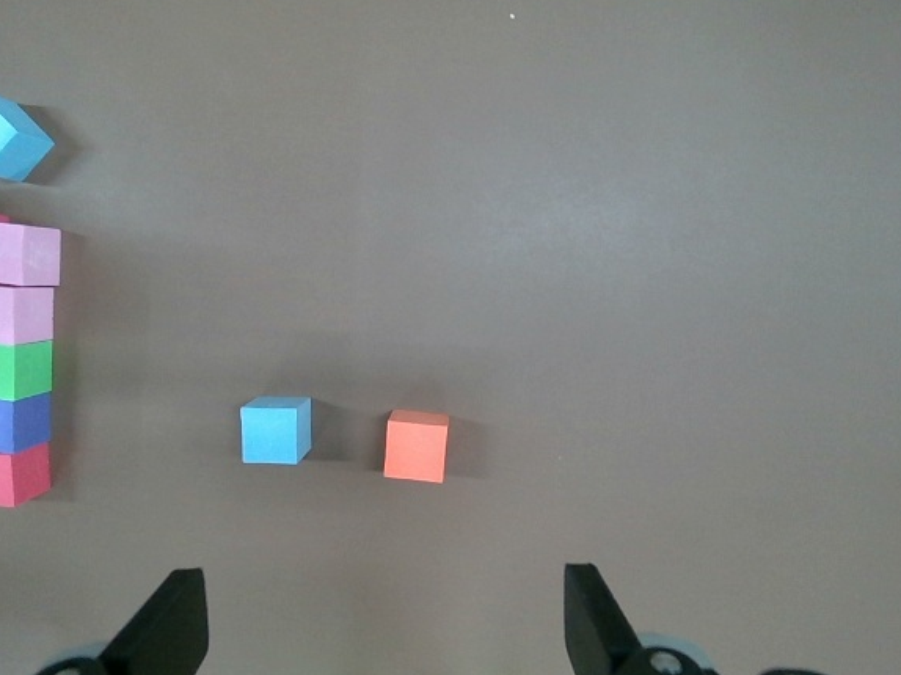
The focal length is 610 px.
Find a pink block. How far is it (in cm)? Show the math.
Location: (8, 255)
Edges: (11, 285), (16, 225)
Apparent size = √((16 - 11)² + (285 - 225)²) = 60 px
True size ≈ 6.3 cm
Depth = focal length × true size / apparent size = 610 × 6.3 / 60 = 64.0 cm
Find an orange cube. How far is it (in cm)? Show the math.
Location: (416, 432)
Edges: (413, 479), (419, 412)
Apparent size = √((419 - 413)² + (479 - 412)²) = 67 px
True size ≈ 7.0 cm
Depth = focal length × true size / apparent size = 610 × 7.0 / 67 = 63.7 cm
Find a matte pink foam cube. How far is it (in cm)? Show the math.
Location: (2, 314)
Edges: (4, 344), (7, 288)
Apparent size = √((7 - 4)² + (344 - 288)²) = 56 px
True size ≈ 5.9 cm
Depth = focal length × true size / apparent size = 610 × 5.9 / 56 = 64.3 cm
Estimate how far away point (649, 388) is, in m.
0.660
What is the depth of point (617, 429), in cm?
66.7
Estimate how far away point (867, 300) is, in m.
0.634
